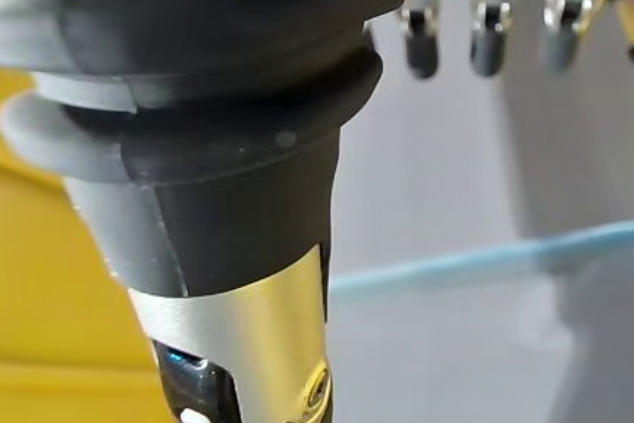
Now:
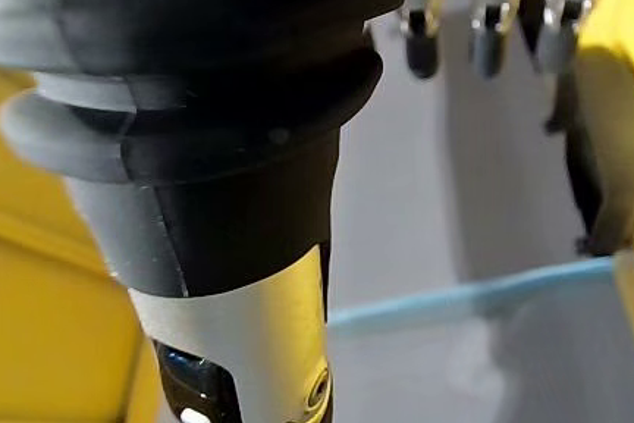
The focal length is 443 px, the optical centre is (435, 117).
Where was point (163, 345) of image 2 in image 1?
on the gripper
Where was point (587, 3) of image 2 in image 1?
on the gripper
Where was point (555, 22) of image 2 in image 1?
on the gripper
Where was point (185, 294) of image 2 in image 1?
on the gripper
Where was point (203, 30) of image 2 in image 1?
on the gripper
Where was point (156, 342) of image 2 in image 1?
on the gripper
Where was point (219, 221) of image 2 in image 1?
on the gripper
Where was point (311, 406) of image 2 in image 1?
on the gripper
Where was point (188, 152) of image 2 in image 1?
on the gripper
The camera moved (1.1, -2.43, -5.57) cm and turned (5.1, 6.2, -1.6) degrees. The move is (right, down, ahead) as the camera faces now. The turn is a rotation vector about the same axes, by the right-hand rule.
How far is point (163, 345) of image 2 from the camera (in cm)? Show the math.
Same point in image 1: it moves with the camera, so can't triangulate
Depth ~ 7.7 cm
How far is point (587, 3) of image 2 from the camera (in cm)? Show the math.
Same point in image 1: it moves with the camera, so can't triangulate
Depth ~ 15.9 cm
